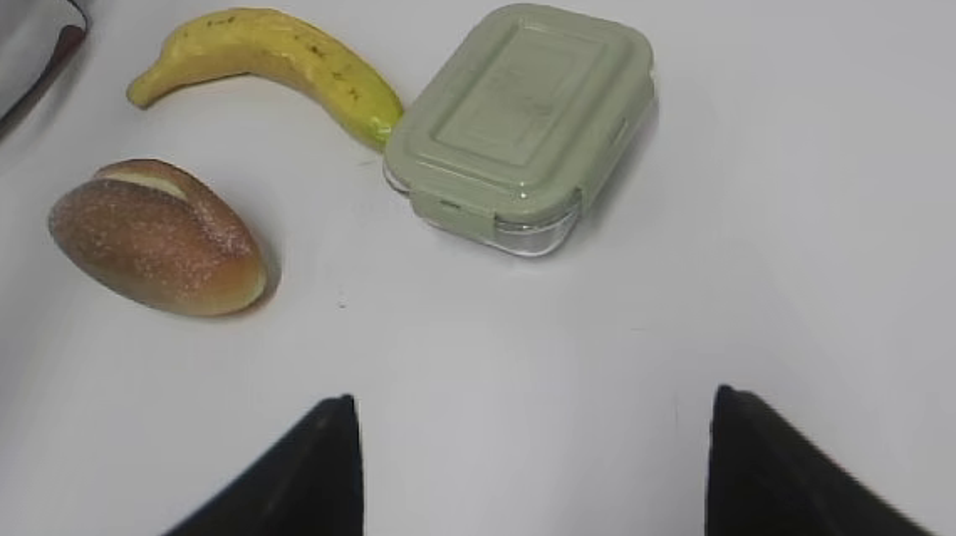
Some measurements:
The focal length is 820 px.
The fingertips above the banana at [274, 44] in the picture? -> no
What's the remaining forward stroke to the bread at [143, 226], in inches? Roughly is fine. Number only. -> 10
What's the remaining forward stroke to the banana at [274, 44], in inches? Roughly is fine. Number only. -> 16
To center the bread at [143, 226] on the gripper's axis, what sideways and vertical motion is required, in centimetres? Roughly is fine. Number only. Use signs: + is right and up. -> [-17, -6]
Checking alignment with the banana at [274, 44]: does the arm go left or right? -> left
